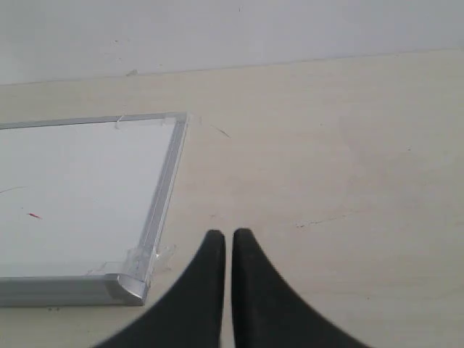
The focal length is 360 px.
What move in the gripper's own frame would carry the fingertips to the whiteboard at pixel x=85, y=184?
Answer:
0.165 m left, 0.102 m down and 0.283 m forward.
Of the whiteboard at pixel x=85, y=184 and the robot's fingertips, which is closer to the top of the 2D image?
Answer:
The whiteboard at pixel x=85, y=184.
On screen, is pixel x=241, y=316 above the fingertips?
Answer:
No.
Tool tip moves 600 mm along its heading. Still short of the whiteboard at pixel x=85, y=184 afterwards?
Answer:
No.
